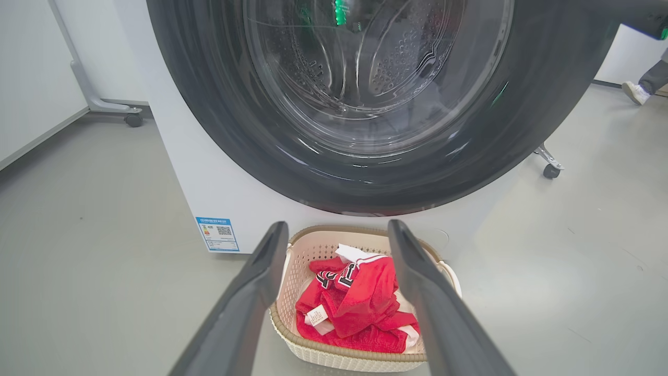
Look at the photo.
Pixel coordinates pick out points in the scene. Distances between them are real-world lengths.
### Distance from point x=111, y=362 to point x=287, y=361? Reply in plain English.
Roughly 0.254 m in a straight line.

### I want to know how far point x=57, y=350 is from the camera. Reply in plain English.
I'd say 0.332 m.

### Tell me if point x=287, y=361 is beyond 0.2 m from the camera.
yes

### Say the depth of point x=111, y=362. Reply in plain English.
The camera is 0.348 m from point x=111, y=362.

